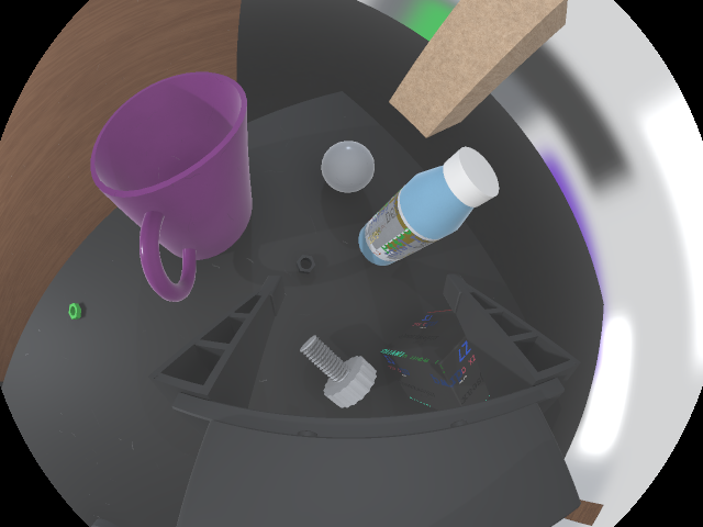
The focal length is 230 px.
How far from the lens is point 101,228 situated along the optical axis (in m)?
0.120

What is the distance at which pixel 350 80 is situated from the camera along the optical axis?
1.497m

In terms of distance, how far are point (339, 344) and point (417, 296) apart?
85 millimetres

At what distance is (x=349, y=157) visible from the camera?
16.6 centimetres

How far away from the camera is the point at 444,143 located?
1.644 meters

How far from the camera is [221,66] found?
13.11 inches

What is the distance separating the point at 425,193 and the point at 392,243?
49 mm

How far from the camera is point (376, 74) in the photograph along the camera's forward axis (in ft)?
5.412

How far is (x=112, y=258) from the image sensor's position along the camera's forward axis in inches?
4.78

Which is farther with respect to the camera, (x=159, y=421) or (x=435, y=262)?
(x=435, y=262)

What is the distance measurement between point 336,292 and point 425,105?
1.767 m

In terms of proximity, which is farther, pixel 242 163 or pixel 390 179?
pixel 390 179

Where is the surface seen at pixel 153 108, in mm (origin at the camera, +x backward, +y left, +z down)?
(-82, 124, -97)

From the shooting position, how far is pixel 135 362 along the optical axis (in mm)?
112

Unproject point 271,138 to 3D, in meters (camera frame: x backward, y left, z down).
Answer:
(-0.197, 0.079, -0.123)

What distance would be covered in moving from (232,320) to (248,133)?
19.6cm

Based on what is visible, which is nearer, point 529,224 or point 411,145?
point 411,145
